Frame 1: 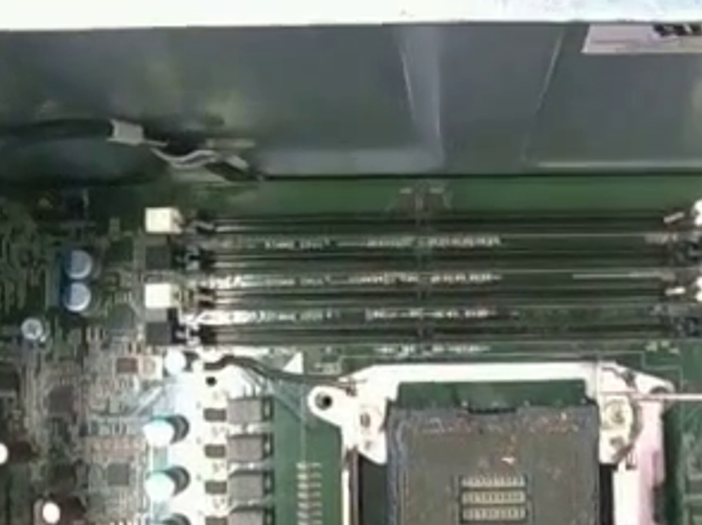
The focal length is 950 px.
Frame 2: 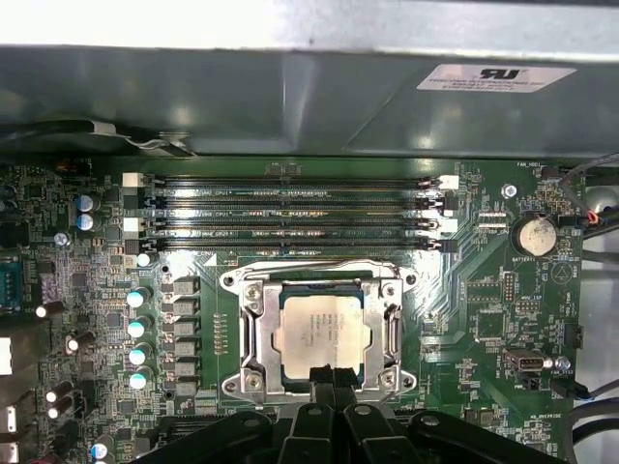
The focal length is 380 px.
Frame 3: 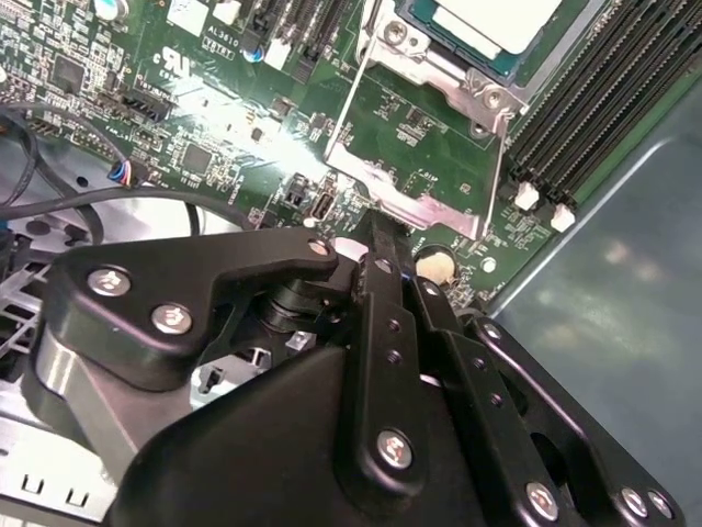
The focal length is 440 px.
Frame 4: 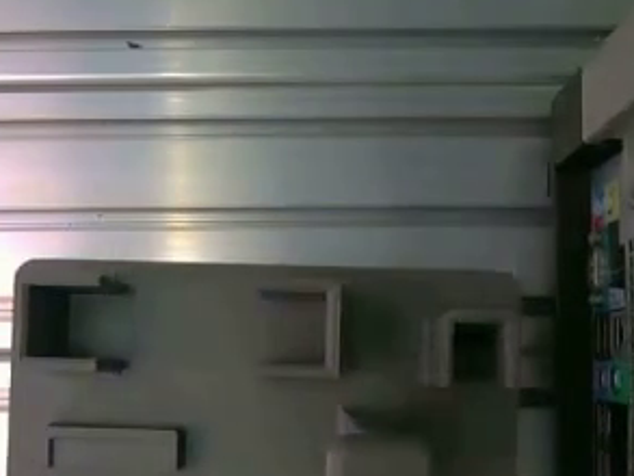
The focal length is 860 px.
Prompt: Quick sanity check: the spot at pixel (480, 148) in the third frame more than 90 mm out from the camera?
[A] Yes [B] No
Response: [A]

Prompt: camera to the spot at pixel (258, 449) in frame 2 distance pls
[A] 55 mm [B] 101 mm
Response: [B]

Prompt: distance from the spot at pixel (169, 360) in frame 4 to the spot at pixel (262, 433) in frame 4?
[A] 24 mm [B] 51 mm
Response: [B]

